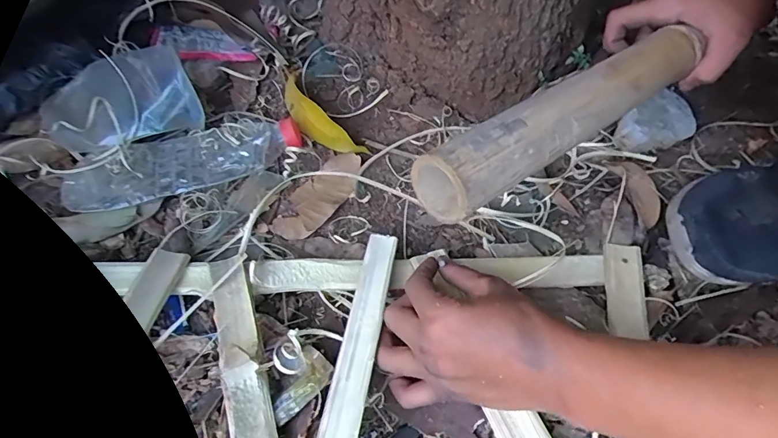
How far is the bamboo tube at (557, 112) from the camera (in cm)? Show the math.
Edges: (420, 200), (702, 34)
Actual span ~ 22.5 cm
Apparent span = sqrt((702 - 420)**2 + (200 - 34)**2) = 327 px
Focal length ~ 440 px
Distance = focal length * actual span / apparent span = 440 * 22.5 / 327 = 30.3 cm
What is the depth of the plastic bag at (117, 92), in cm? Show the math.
Edges: (40, 125), (194, 89)
Actual span ~ 16.2 cm
Apparent span = sqrt((194 - 40)**2 + (125 - 89)**2) = 158 px
Distance = focal length * actual span / apparent span = 440 * 16.2 / 158 = 45.1 cm
